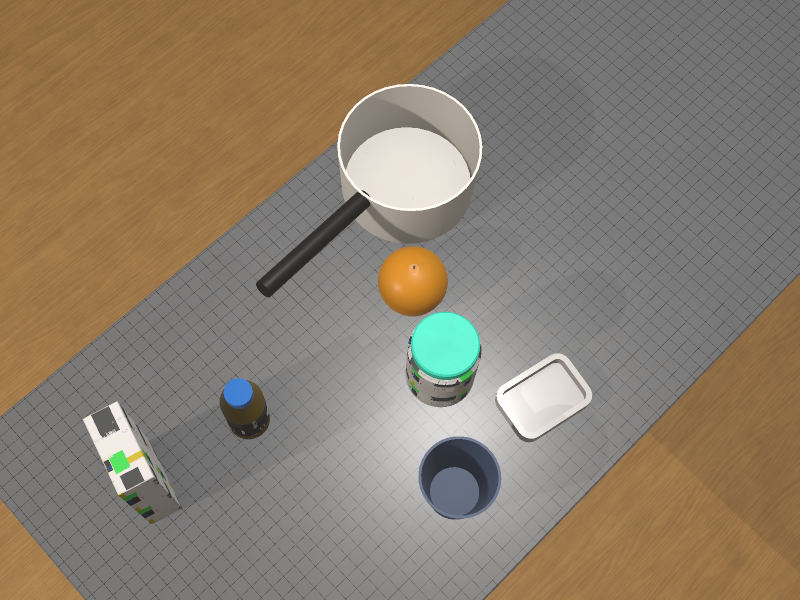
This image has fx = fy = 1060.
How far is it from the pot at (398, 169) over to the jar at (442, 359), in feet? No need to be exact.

1 foot

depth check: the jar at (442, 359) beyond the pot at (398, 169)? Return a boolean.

False

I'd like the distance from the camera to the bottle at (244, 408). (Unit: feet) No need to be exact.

4 feet

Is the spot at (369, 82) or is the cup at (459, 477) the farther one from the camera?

The spot at (369, 82)

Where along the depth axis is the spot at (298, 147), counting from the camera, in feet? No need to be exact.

7 feet

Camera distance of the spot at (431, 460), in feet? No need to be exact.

4 feet

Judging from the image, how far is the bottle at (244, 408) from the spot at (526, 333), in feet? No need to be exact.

1 foot

